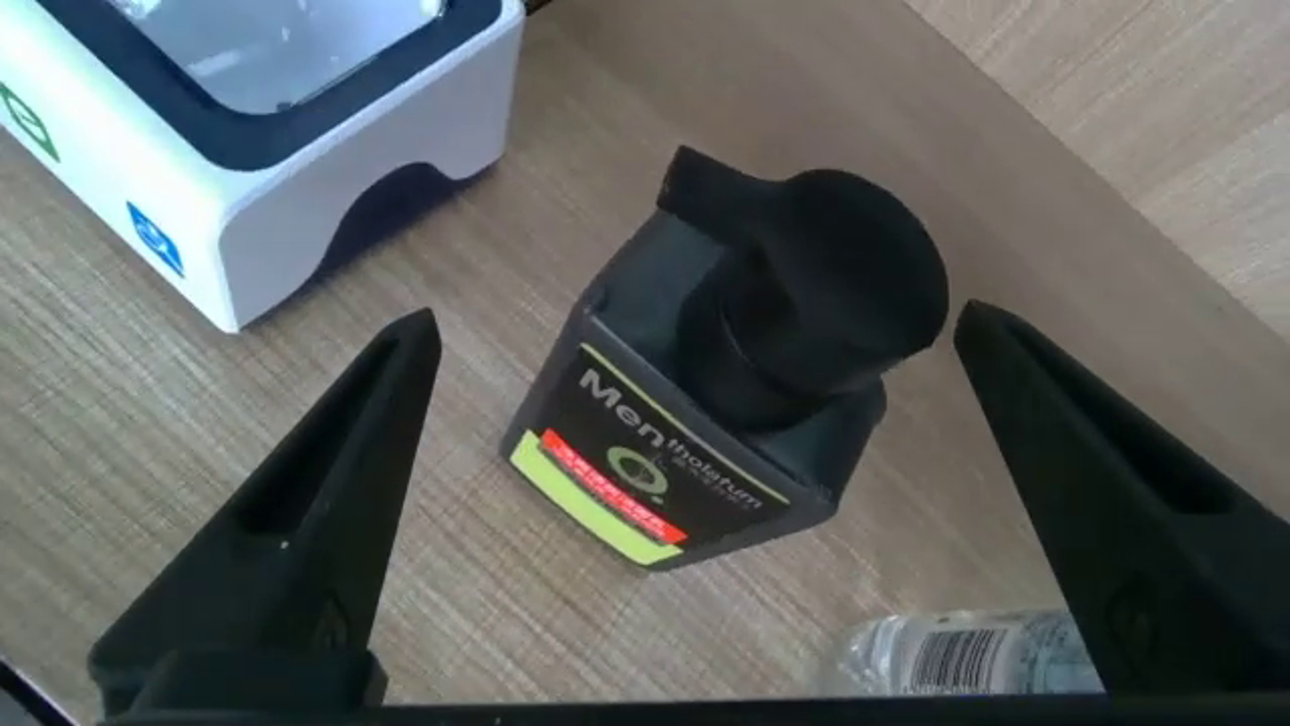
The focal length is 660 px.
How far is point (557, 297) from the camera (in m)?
0.238
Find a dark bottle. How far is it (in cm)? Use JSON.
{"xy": [700, 414], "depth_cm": 12.4}
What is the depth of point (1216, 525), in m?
0.071
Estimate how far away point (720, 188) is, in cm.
9.6
